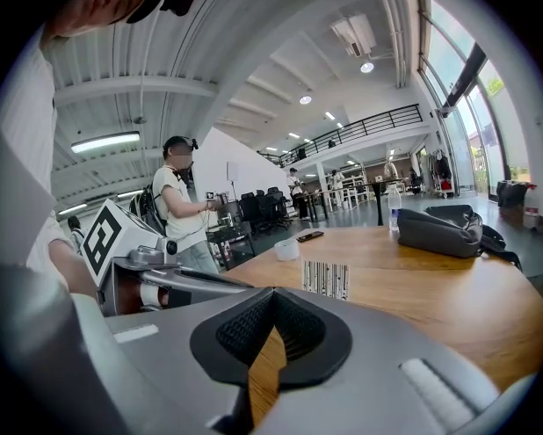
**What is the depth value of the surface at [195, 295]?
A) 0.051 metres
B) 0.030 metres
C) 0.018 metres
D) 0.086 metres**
D

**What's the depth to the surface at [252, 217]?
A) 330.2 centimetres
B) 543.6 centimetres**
A

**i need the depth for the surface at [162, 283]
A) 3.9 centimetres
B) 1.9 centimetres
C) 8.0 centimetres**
C

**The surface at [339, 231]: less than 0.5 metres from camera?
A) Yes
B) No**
B

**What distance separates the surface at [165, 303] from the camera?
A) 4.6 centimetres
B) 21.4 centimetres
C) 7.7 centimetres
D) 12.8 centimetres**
C

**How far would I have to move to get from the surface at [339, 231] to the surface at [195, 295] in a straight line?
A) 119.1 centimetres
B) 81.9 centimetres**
B

